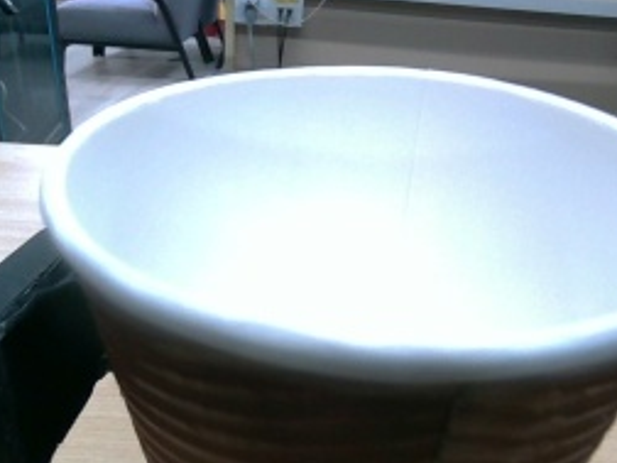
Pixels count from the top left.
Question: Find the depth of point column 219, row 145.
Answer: 8.9 cm

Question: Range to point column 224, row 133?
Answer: 8.9 cm

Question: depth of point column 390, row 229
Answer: 10.3 cm

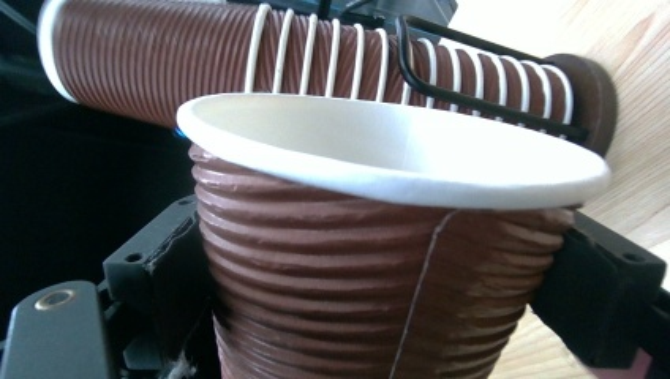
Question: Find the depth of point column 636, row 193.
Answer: 17.4 cm

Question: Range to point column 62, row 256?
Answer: 124.0 cm

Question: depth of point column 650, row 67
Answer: 18.0 cm

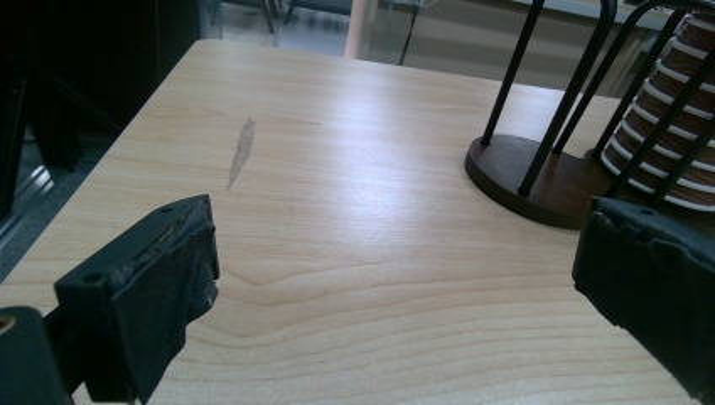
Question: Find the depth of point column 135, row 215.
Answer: 17.6 cm

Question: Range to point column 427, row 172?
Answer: 25.8 cm

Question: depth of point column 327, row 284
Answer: 16.2 cm

